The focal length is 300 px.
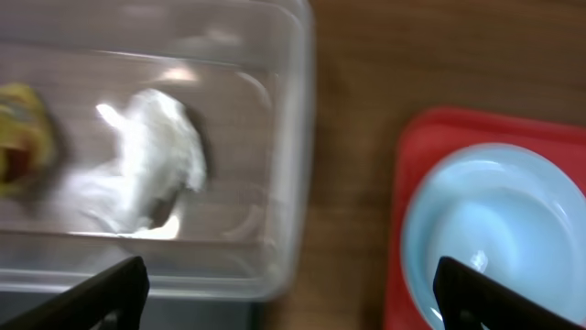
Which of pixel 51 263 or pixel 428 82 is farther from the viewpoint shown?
pixel 428 82

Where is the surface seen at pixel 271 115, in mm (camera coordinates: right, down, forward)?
(-20, -45, 269)

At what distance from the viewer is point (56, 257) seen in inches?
9.34

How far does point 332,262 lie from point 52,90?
28.4 cm

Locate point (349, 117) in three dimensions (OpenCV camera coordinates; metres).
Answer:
(0.052, -0.045, 0.277)

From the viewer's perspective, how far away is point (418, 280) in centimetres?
25.3

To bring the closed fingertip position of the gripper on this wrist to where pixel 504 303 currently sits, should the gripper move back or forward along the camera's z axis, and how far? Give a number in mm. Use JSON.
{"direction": "back", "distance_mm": 30}

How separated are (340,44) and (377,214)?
16.5cm

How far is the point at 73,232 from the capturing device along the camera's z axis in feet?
0.791

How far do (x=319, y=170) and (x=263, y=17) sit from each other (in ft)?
0.491

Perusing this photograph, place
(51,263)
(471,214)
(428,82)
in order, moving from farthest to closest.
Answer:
(428,82) → (471,214) → (51,263)

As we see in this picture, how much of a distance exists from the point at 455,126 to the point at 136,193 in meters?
0.293

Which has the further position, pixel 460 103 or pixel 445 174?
pixel 460 103

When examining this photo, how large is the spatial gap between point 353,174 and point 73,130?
24.6cm

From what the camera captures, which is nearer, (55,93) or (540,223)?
(55,93)

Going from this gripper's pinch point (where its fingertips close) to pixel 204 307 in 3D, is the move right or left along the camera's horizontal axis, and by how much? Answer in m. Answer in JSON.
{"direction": "left", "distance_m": 0.072}

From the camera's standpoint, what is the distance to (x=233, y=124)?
0.265 meters

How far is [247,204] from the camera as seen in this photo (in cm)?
25.8

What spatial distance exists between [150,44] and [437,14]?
27.7 centimetres

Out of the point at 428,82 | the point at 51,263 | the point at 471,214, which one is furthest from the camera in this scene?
the point at 428,82

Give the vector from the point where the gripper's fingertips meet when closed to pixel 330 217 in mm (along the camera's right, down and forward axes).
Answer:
(34, 12, 170)

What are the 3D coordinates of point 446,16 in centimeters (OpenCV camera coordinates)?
(15.5, -15.2, 29.9)

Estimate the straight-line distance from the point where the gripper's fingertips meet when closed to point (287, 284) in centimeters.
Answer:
17.4

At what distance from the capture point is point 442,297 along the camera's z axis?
9.1 cm

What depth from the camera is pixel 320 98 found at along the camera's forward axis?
0.277m

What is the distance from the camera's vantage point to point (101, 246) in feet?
0.795

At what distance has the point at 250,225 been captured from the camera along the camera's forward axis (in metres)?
0.256
